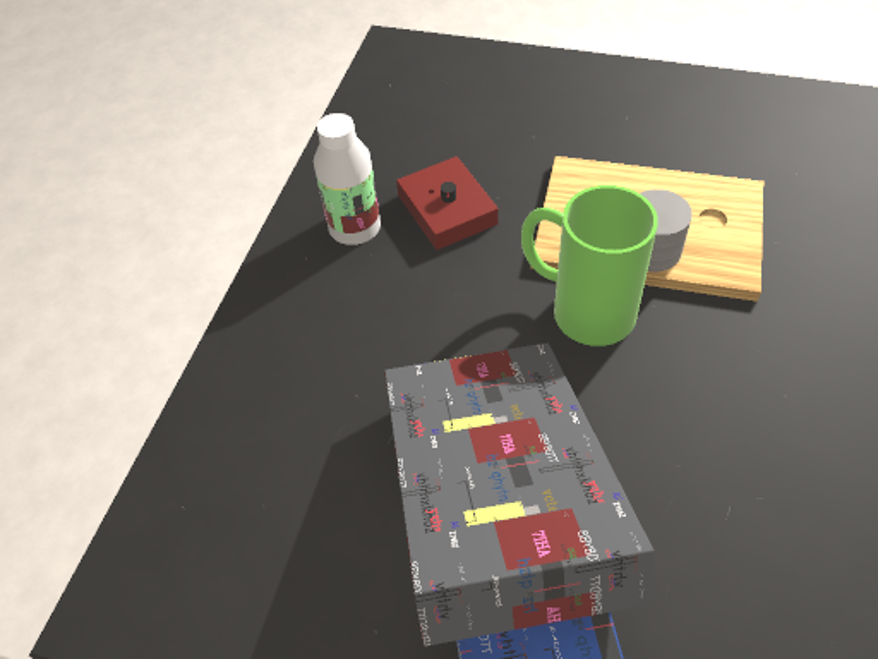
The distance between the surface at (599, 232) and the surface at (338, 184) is 21.8cm.
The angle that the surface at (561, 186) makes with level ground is 0 degrees.
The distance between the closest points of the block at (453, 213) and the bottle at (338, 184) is 2.7cm.
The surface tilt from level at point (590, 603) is 64 degrees.
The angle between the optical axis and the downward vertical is 37 degrees.
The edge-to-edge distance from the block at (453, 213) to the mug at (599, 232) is 7.3cm.
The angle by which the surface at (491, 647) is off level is 0 degrees.
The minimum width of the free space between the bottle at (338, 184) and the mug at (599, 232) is 14.1cm.
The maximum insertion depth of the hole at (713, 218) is 0.5cm.
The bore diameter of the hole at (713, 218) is 2.4cm.
